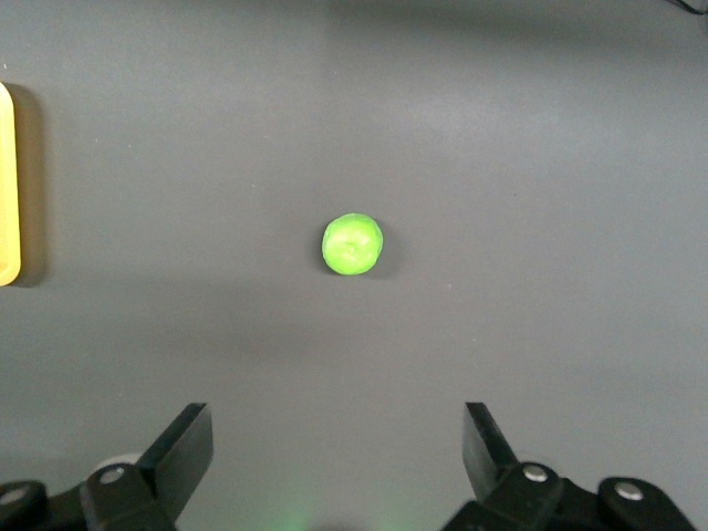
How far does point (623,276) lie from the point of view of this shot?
57 centimetres
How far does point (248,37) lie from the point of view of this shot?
51 centimetres
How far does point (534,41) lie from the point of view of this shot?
51 centimetres
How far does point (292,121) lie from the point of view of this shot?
53 centimetres
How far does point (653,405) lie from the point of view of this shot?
61 centimetres
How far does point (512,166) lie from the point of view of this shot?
54 centimetres
